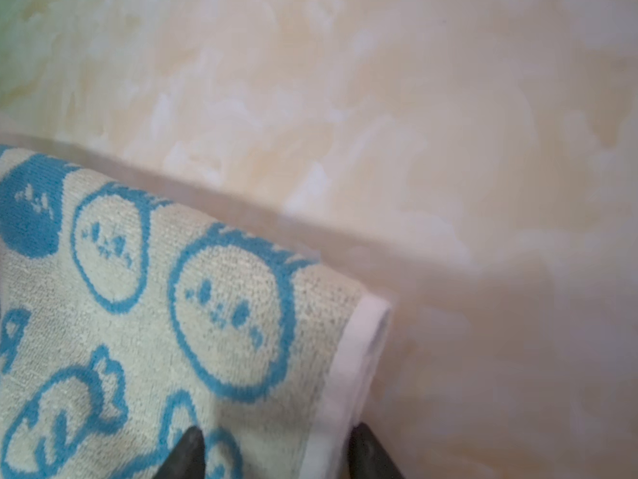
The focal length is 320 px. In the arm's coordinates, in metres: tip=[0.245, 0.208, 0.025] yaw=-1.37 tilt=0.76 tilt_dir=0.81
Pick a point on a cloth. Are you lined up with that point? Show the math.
Cloth: pixel (166, 331)
Spot straight below the gripper: (271, 443)
Gap right in the image ≈ -0.037 m
Gap up in the image ≈ 0.030 m
Image right, in the arm's axes = (cos(yaw), sin(yaw)) = (cos(-1.37), sin(-1.37)) = (0.199, -0.980)
Image up, in the arm's axes = (-sin(yaw), cos(yaw)) = (0.980, 0.199)
Move = gap right × image right + gap up × image up = -0.037 × (0.199, -0.980) + 0.030 × (0.980, 0.199) = (0.022, 0.042) m
Goal = tip + move = (0.245, 0.208) + (0.022, 0.042) = (0.267, 0.250) m
Distance to move = √(0.022² + 0.042²) = 0.047 m
Lined up (within 0.02 m)? 0.047 ≥ 0.02, so no
